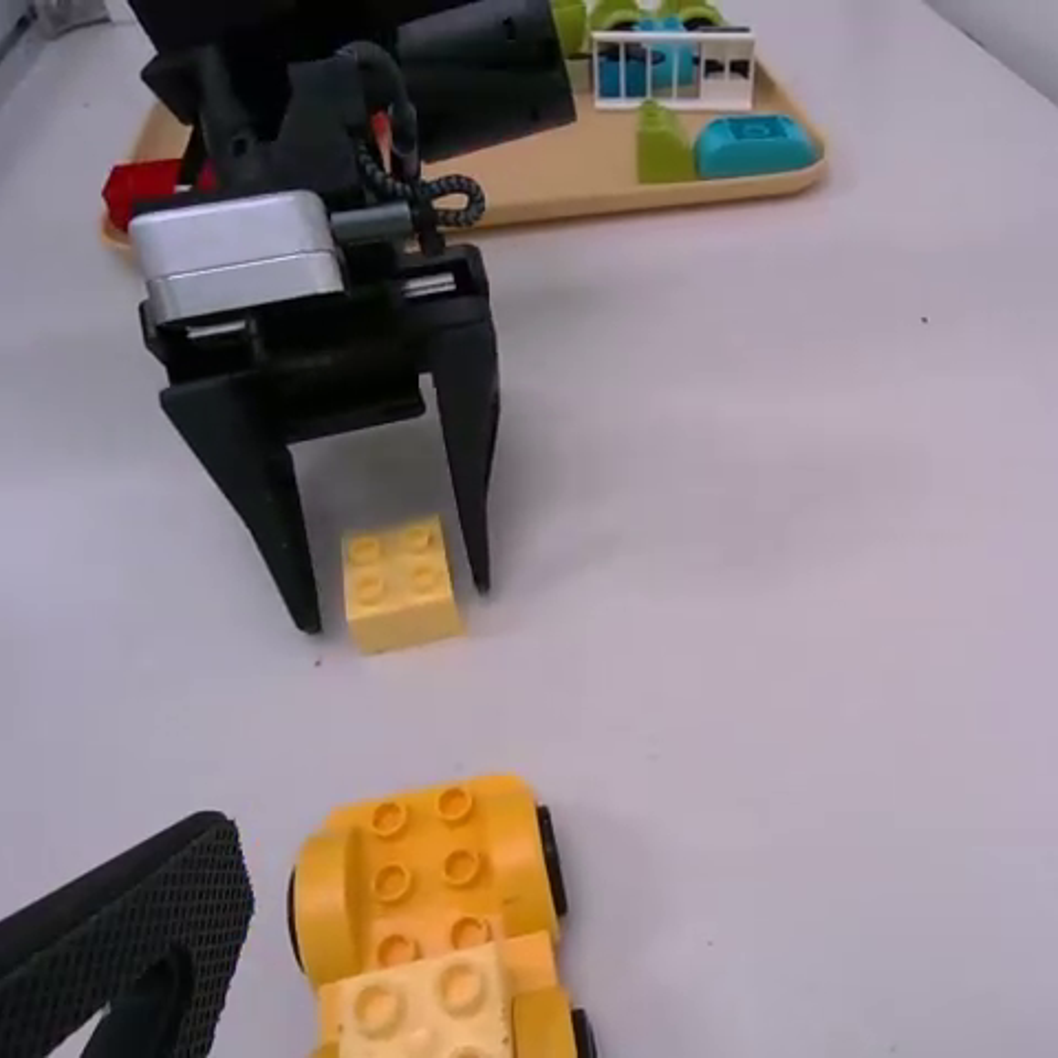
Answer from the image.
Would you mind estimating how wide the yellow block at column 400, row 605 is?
3.1 cm
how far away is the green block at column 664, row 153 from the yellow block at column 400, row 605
31.2 cm
